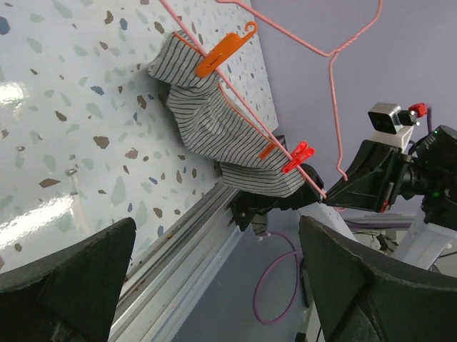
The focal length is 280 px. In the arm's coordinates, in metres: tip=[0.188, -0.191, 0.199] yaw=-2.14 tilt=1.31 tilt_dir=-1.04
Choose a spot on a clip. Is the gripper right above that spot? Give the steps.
Clip: pixel (303, 152)
Where the gripper would land: (35, 222)
Gap right in the picture: about 0.214 m
Gap up in the picture: about 0.090 m
Picture right, in the arm's axes = (cos(yaw), sin(yaw)) = (cos(-2.14), sin(-2.14)) = (-0.539, -0.842)
Picture up, in the arm's axes = (-sin(yaw), cos(yaw)) = (0.842, -0.539)
Move = gap right * picture right + gap up * picture up = 0.214 * (-0.539, -0.842) + 0.090 * (0.842, -0.539) = (-0.040, -0.229) m
Goal = tip + move = (0.188, -0.191) + (-0.040, -0.229) = (0.148, -0.420) m
Distance to move = sqrt((-0.040)^2 + (-0.229)^2) = 0.232 m
Lined up (within 0.02 m)? 0.232 >= 0.02, so no
